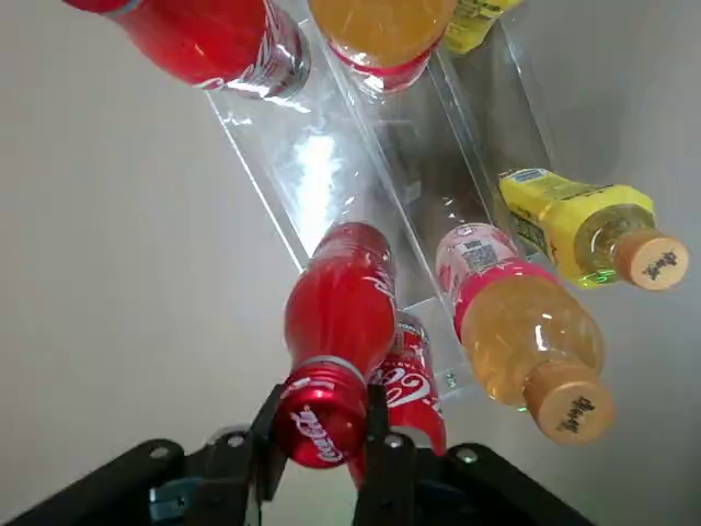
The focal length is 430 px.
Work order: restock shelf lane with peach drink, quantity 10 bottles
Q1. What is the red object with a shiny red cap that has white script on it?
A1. It is a bottle of Coca-Cola.

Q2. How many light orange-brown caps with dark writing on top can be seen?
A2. Two

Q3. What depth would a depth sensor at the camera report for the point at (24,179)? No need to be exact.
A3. 46 cm

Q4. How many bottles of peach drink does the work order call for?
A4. 10 bottles

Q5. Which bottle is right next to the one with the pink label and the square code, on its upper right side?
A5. The bottle with the yellow label

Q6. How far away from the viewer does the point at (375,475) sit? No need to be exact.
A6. 9 cm

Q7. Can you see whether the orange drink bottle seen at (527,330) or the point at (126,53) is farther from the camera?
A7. The point at (126,53)

